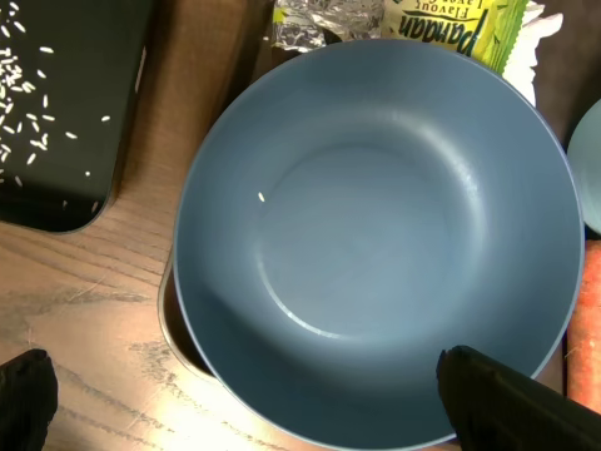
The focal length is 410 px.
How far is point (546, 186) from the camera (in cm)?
20.5
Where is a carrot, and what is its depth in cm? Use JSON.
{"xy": [596, 331], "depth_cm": 22.8}
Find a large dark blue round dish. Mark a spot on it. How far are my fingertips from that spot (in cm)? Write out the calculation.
Where the fingertips would meet: at (240, 370), depth ≈ 9.5 cm
Large dark blue round dish: at (380, 232), depth ≈ 24.3 cm
Forward = object depth - fingertip depth = 24.3 - 9.5 = 14.8 cm
Right of the fingertips ≈ 8.2 cm
Down from the fingertips ≈ -3.0 cm
Total distance = √(forward² + right² + down²) = √(14.8² + 8.2² + (-3.0)²) = 17.2 cm
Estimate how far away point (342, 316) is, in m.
0.24
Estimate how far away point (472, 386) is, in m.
0.08
